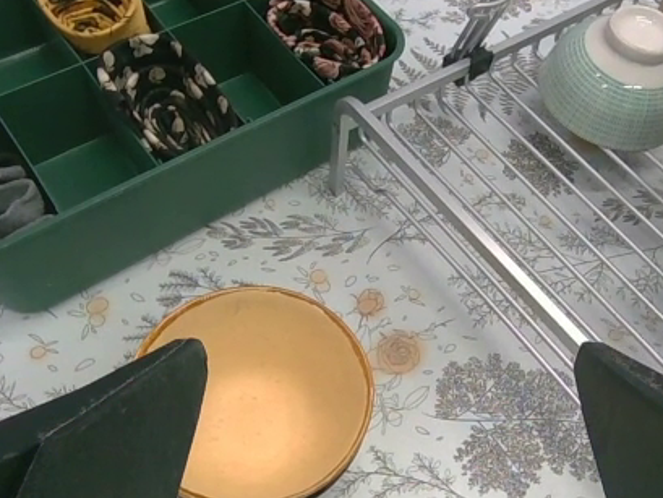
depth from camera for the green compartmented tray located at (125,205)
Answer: 34.1 cm.
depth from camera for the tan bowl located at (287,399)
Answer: 30.3 cm.
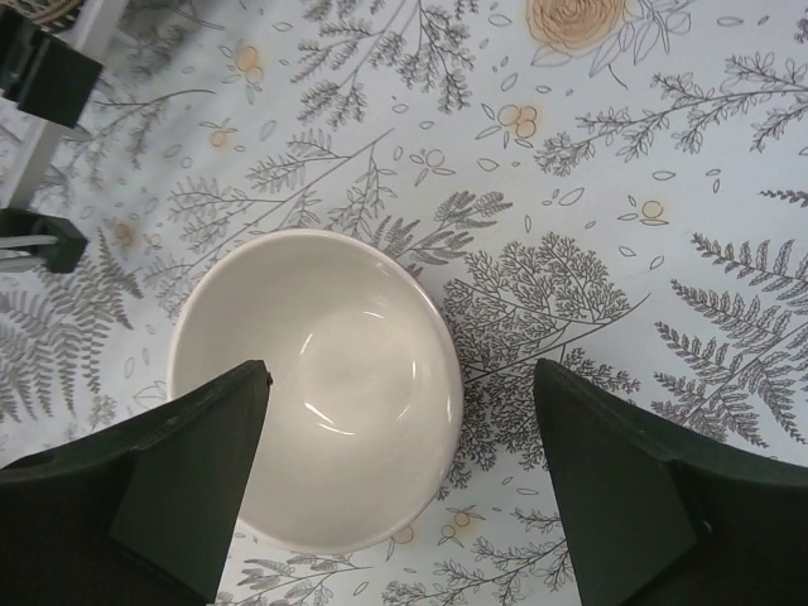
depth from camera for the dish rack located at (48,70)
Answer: 18.7 cm.
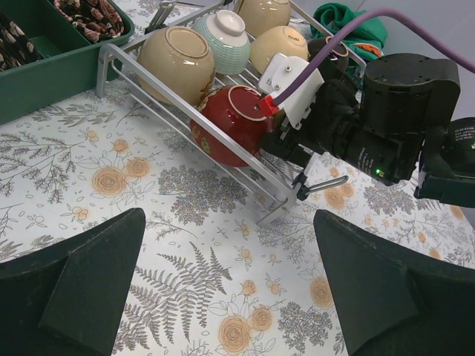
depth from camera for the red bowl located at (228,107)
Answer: 35.1 cm.
